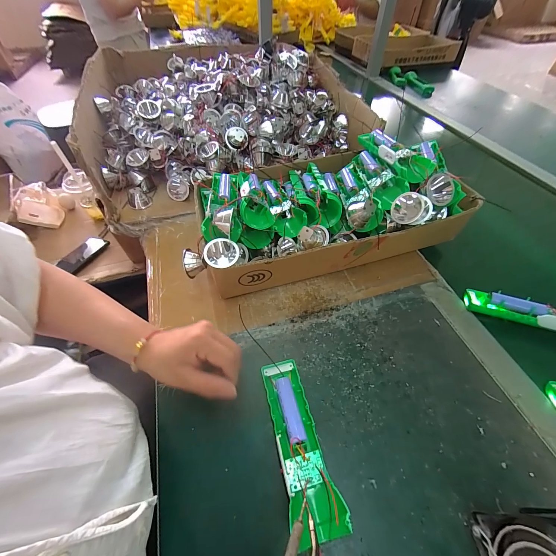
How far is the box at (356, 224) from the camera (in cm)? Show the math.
Edges: (209, 273), (484, 198)
True size ≈ 46.8 cm
Size in pixels = sqrt((484 - 209)^2 + (273 - 198)^2) = 285 px
Focal length ≈ 270 px
Distance = focal length * true size / size in pixels = 270 * 46.8 / 285 = 44.3 cm
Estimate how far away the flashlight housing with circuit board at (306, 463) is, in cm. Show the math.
Edges: (290, 359), (324, 543)
True size ≈ 19.3 cm
Size in pixels = sqrt((324 - 290)^2 + (543 - 359)^2) = 187 px
Distance = focal length * true size / size in pixels = 270 * 19.3 / 187 = 27.9 cm
